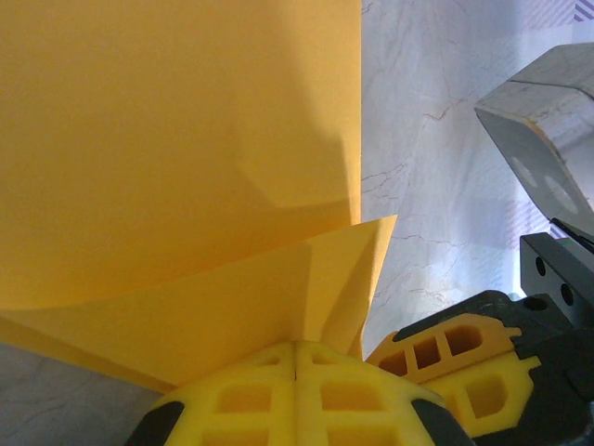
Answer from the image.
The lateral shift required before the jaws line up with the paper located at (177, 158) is 2.2 centimetres left.
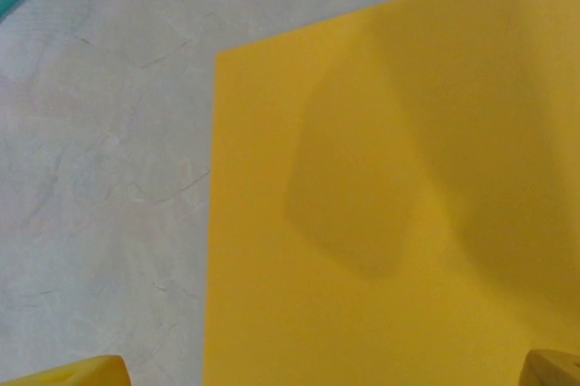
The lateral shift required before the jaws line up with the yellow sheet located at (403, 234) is 2.5 centimetres right.
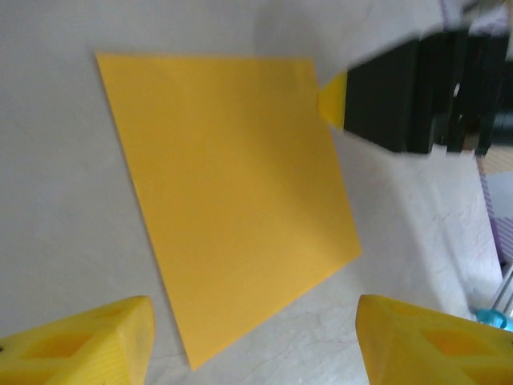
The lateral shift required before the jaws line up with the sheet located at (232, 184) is 1.4 centimetres left.
